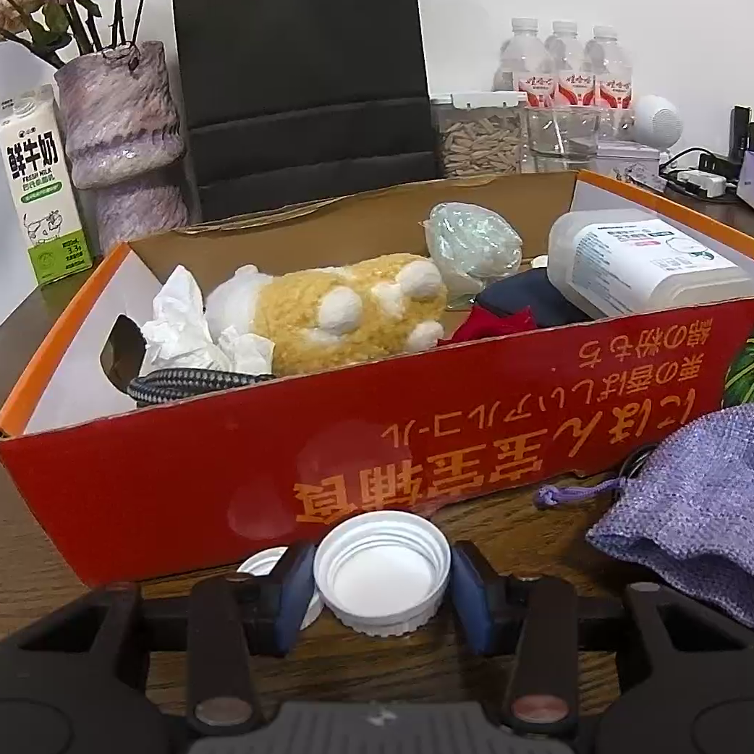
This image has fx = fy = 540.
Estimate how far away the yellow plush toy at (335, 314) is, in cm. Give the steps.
Real size ≈ 11.5 cm
Opposite edges: (208, 325), (444, 306)
Size in pixels = √((444 - 208)² + (325 - 306)²) = 237 px
Distance from the camera = focal length · real size / size in pixels = 540 · 11.5 / 237 = 26.2 cm
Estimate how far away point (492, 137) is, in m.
0.537
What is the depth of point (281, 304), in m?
0.225
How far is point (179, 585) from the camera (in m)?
0.175
